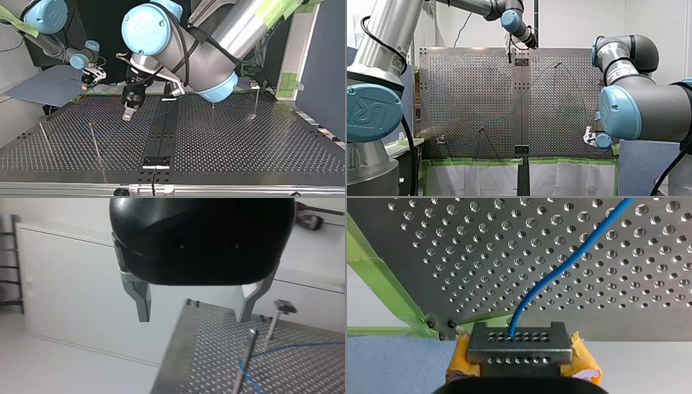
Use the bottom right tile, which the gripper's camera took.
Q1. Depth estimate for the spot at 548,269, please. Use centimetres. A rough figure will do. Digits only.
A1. 27

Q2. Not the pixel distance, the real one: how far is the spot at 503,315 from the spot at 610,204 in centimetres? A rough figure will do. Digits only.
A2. 18

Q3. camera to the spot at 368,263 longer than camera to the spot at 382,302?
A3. Nope

